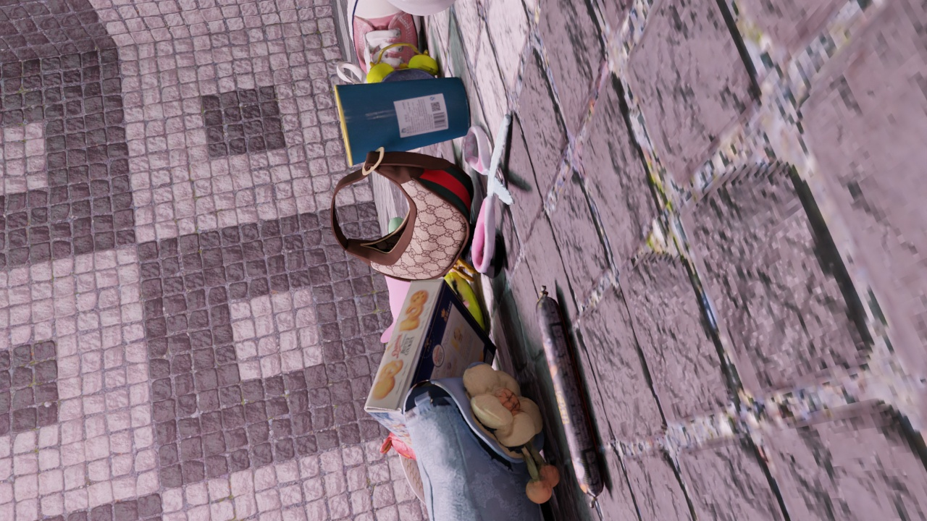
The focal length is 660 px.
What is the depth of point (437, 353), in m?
0.65
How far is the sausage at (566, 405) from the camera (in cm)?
46.0
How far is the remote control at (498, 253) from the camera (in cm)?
67.9
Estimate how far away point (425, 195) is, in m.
0.64
